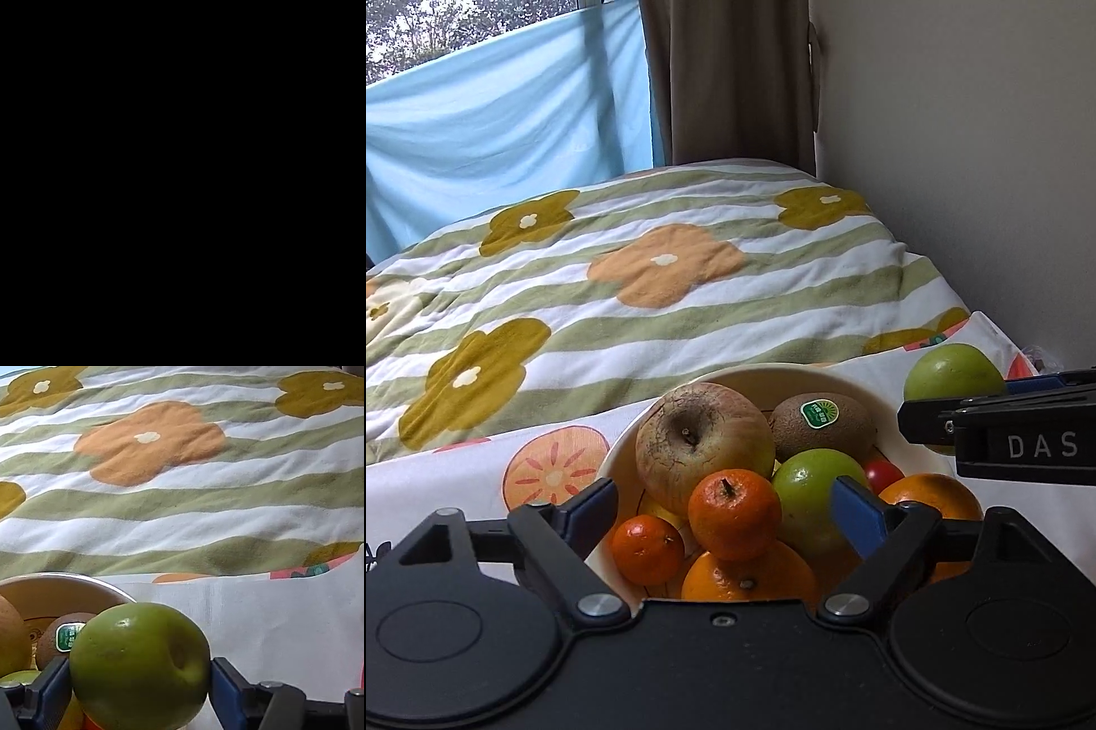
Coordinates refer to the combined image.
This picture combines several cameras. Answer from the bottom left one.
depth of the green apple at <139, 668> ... 0.118m
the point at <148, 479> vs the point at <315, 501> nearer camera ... the point at <315, 501>
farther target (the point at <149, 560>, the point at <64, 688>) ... the point at <149, 560>
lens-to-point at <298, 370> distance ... 0.921m
